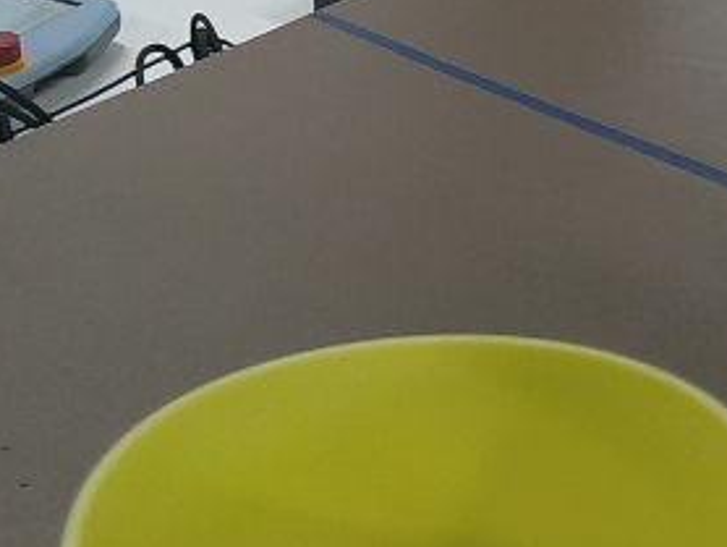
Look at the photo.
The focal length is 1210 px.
1. Can you tell how far the surface at [453, 417] is from the camera, in cm? Round it.
~17 cm
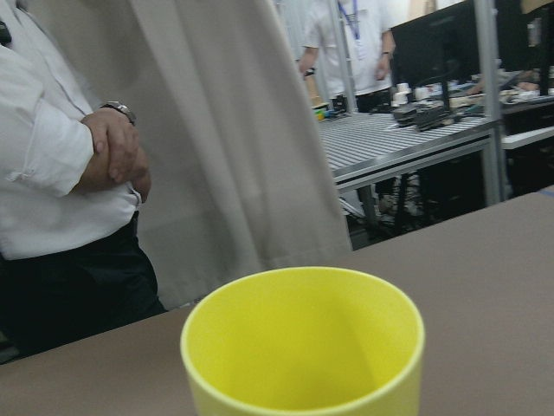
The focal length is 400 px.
2. Can you tell how far the surface at [420, 293] is from the camera, in cm? Round it.
~43 cm
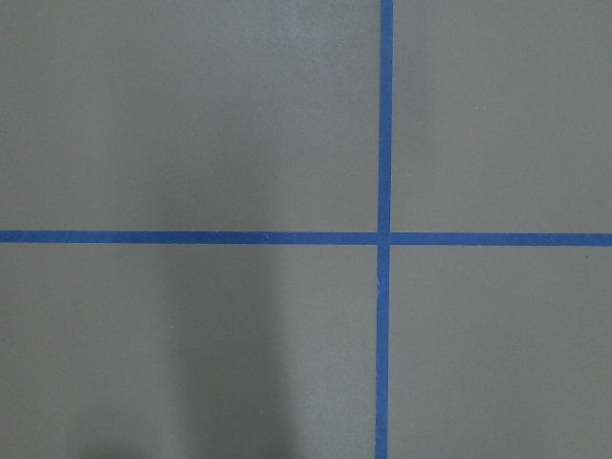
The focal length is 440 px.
3. Can you tell how far the surface at [454, 314] is from the camera, in cm? Round it.
~35 cm
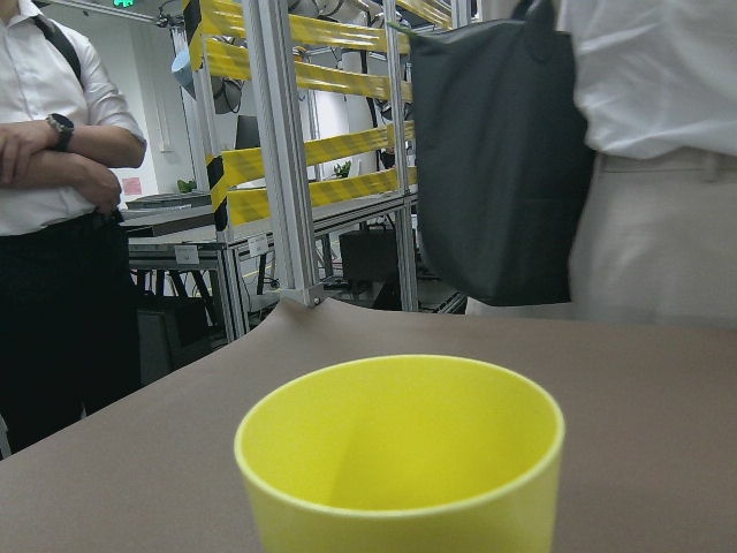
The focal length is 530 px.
4. Can you tell how far the surface at [196, 423] is from the camera, in cm? Round it.
~40 cm
